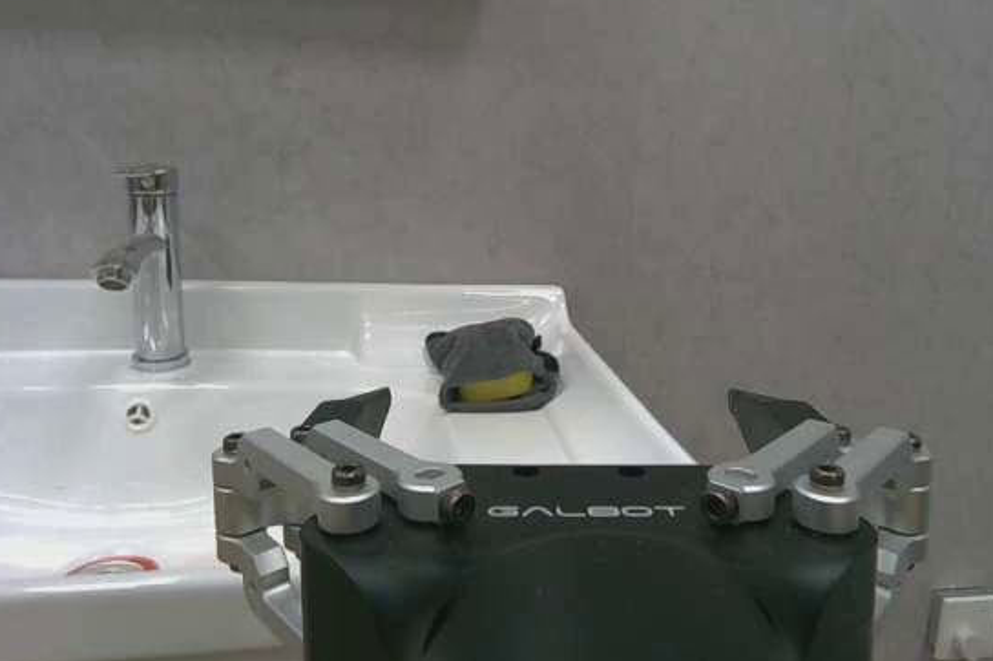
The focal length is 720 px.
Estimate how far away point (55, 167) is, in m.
0.705
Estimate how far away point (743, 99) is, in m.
0.817
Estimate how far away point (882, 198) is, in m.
0.862
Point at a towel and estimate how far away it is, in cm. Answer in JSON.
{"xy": [493, 364], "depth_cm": 62.2}
